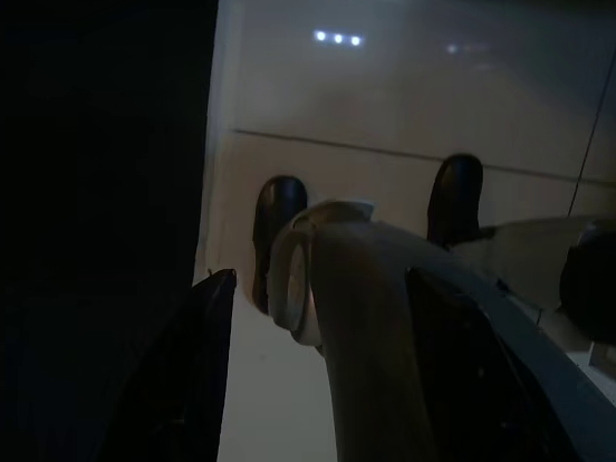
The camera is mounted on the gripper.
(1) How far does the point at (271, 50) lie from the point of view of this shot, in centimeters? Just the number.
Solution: 59.8
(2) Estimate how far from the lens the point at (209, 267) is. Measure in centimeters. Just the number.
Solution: 62.9
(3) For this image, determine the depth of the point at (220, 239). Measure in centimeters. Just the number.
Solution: 62.9
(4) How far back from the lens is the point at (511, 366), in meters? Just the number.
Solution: 0.078
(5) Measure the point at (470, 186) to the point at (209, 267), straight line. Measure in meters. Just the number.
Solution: 0.387
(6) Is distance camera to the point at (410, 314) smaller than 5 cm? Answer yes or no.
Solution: No.
